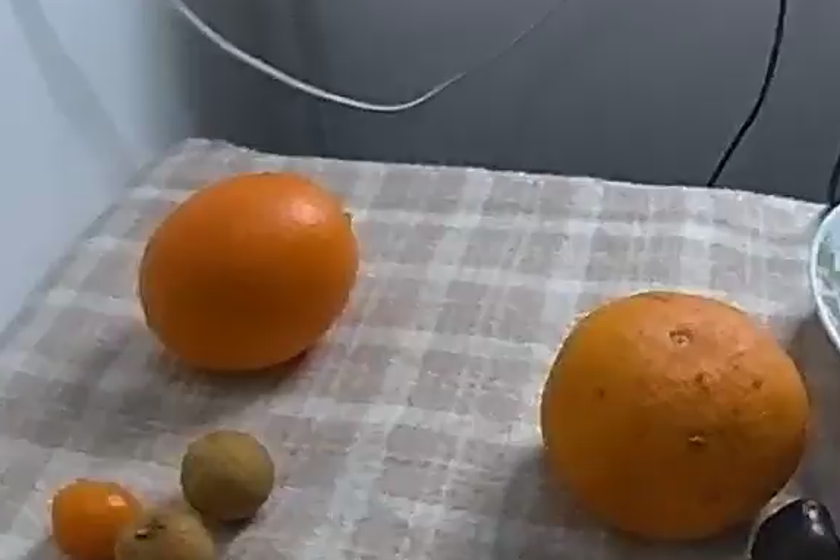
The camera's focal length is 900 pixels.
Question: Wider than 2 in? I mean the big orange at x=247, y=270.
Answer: Yes.

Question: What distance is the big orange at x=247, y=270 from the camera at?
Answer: Approximately 27.5 cm.

